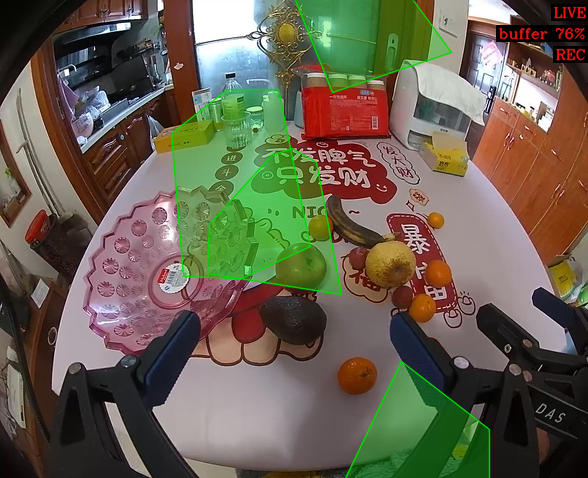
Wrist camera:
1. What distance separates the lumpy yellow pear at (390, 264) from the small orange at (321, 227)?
about 12.2 cm
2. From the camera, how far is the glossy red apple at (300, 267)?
about 27.2 cm
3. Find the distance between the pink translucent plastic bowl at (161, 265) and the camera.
about 32.6 cm
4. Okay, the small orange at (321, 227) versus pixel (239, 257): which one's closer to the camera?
pixel (239, 257)
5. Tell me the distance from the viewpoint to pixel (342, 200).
about 43.0 cm
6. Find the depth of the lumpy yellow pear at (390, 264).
about 26.9 cm
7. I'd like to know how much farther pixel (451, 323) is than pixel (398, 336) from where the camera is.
about 17.3 cm
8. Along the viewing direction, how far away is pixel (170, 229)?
about 34.6 cm
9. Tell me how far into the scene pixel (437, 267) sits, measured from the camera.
about 29.6 cm
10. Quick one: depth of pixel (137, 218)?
about 32.2 cm
